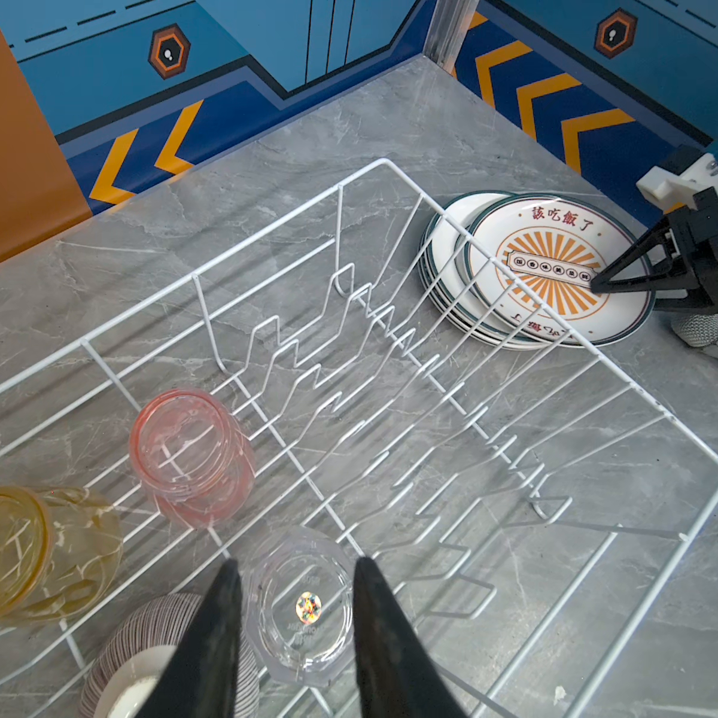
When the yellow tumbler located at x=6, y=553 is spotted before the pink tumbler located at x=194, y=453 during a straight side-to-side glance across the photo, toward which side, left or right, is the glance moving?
Right
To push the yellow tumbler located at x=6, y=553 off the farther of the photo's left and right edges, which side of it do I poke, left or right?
Left
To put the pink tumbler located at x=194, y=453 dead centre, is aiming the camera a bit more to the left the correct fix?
Yes
